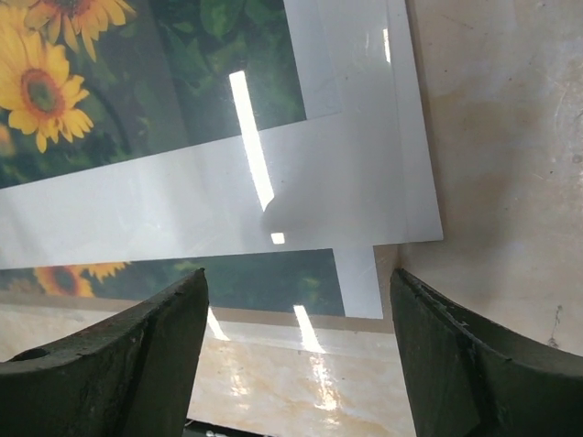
measured depth of pixel (113, 57) (cm): 15.9
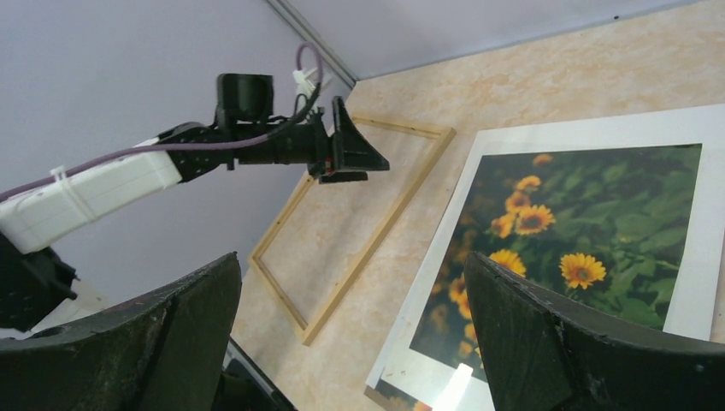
measured depth of pixel (327, 190) (cm): 82.0
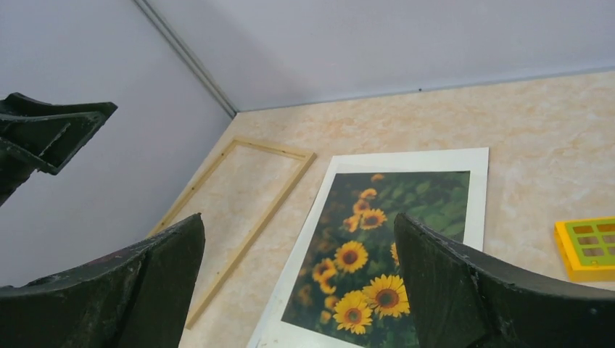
measured depth of pixel (408, 162) (cm): 59.0
